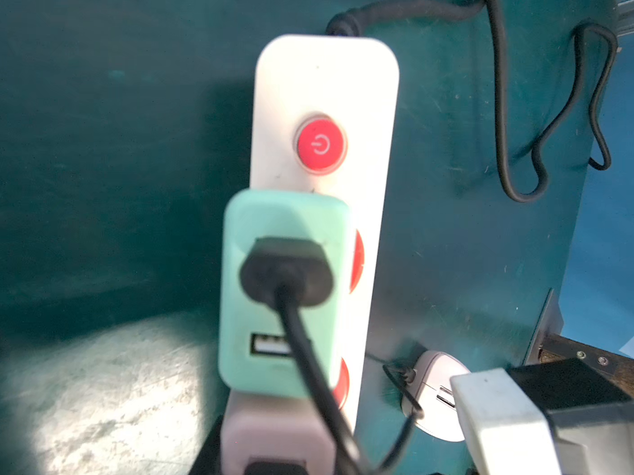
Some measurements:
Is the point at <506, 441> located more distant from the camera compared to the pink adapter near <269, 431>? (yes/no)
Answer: Yes
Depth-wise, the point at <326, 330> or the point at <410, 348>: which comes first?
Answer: point at <326, 330>
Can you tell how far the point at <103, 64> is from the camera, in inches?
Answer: 3.3
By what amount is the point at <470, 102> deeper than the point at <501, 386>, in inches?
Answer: 4.4
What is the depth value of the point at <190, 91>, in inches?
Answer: 4.0
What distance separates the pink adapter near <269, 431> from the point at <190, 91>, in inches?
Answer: 4.0
